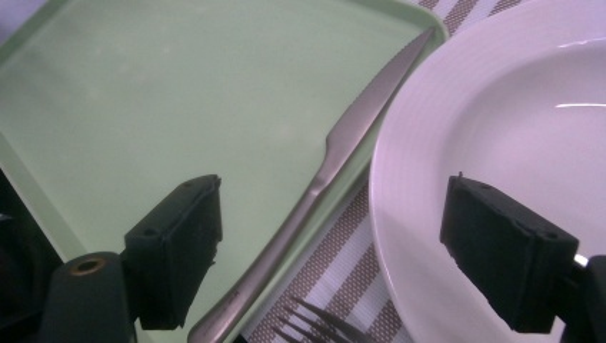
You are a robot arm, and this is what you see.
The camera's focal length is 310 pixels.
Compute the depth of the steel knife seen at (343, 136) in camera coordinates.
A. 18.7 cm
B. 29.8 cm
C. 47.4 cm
A
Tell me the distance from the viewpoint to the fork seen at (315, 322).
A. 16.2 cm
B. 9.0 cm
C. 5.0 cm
A
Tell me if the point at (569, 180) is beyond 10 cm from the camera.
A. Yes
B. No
A
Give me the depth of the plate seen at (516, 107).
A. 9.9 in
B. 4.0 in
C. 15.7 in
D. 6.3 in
D
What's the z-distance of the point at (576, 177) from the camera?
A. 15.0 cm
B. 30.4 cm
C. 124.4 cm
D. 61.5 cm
A
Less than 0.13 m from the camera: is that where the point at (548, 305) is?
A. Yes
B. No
A
